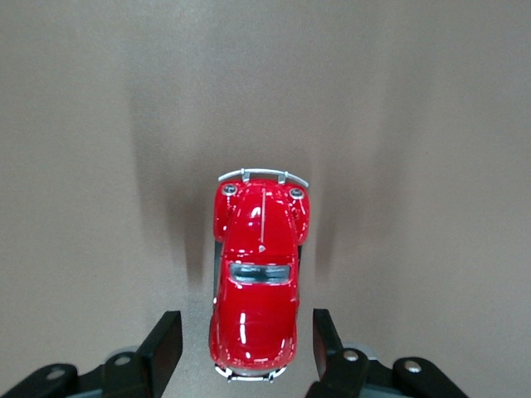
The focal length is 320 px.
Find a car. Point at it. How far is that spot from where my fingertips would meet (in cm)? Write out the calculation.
Where the fingertips would meet: pixel (247, 324), depth ≈ 16.4 cm
Car: pixel (260, 211), depth ≈ 14.2 cm
Forward = object depth - fingertip depth = 14.2 - 16.4 = -2.2 cm
Right of the fingertips ≈ 0.7 cm
Down from the fingertips ≈ -5.8 cm
Total distance = sqrt(forward^2 + right^2 + down^2) = sqrt((-2.2)^2 + 0.7^2 + (-5.8)^2) = 6.2 cm
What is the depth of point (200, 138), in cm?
16.0
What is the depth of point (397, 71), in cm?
16.0
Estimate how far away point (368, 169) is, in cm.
17.0
